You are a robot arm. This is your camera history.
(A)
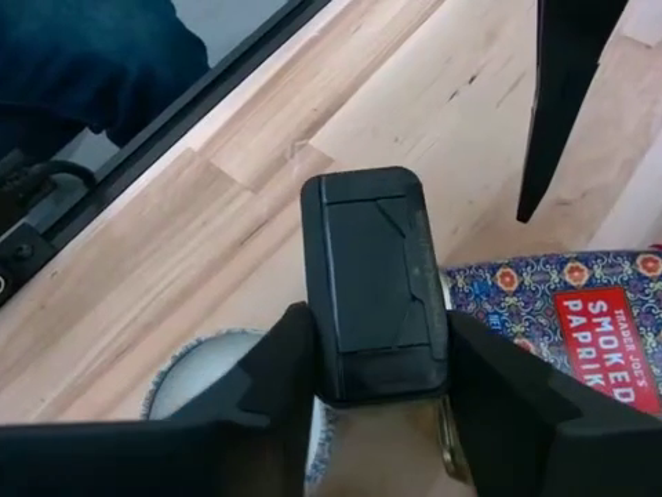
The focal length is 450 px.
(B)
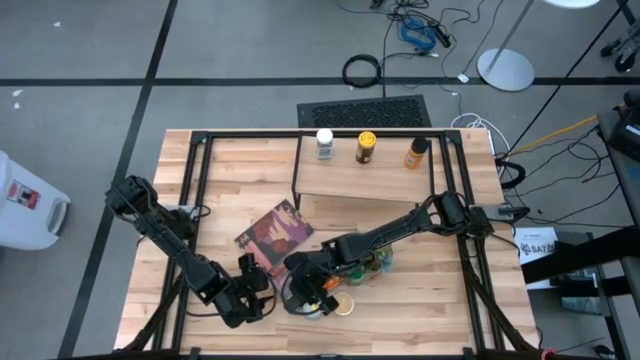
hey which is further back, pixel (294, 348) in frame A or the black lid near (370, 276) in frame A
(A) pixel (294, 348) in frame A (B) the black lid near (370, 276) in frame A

B

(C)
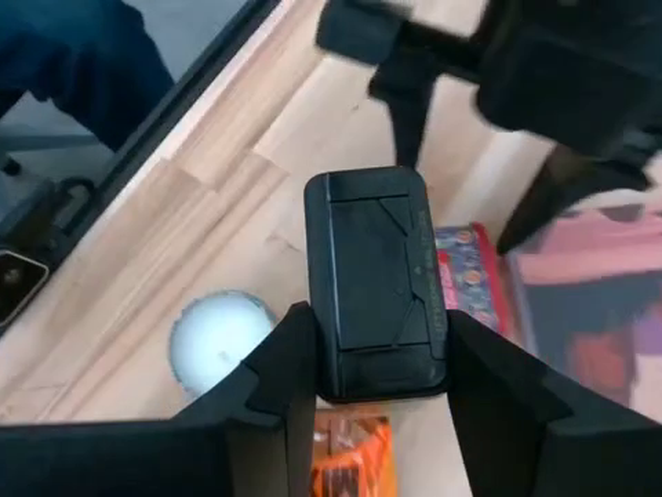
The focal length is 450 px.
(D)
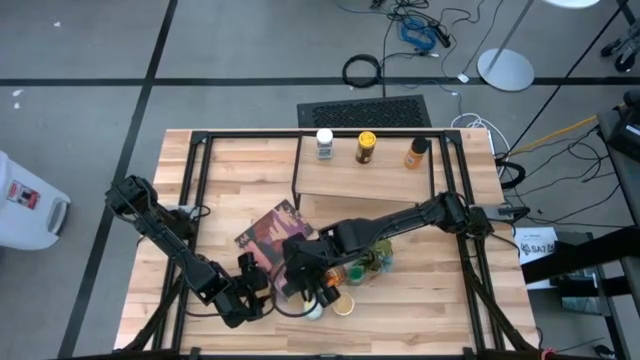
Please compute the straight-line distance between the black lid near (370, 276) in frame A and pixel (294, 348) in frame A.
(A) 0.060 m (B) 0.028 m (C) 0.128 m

B

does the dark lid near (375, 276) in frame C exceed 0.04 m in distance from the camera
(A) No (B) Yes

B

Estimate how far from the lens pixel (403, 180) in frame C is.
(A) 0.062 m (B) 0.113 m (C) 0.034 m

B

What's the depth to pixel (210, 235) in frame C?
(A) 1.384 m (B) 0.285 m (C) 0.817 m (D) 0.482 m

B

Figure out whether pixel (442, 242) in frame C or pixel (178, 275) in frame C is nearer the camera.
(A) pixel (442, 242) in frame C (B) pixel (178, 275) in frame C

A

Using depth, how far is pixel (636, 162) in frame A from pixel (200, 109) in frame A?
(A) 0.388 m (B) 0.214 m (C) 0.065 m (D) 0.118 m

B

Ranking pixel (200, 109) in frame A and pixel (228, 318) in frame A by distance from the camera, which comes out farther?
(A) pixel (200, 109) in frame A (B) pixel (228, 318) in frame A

A

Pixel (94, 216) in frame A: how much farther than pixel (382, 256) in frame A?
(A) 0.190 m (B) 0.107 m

B

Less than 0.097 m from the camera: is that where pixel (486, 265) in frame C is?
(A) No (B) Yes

A

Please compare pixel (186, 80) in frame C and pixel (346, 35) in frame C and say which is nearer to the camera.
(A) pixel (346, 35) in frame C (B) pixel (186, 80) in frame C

A

